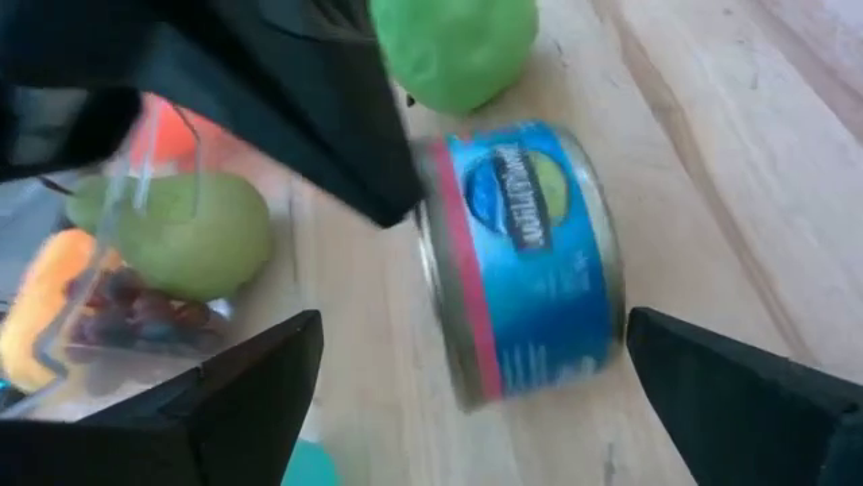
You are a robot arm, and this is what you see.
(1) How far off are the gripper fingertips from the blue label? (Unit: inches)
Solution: roughly 0.9 inches
